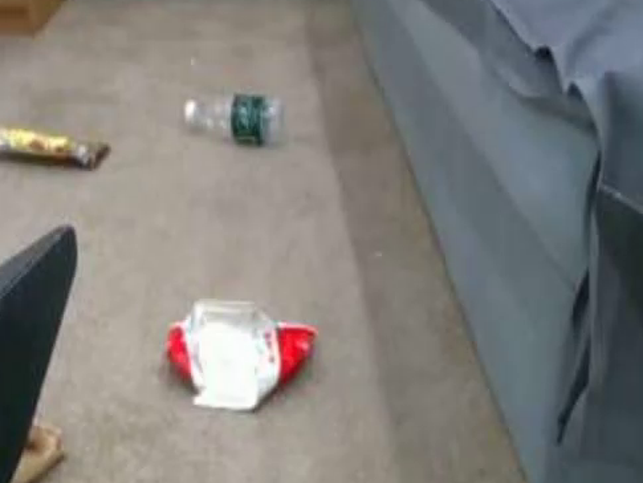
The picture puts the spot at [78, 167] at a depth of 103.9cm.
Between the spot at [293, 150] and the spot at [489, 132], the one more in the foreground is the spot at [489, 132].
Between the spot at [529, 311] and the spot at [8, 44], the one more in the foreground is the spot at [529, 311].
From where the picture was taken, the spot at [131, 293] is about 80.5cm away.
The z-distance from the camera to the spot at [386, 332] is 77.4cm.
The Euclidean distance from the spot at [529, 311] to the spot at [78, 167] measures 75.2cm.
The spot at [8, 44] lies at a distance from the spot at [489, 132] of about 125.8cm.
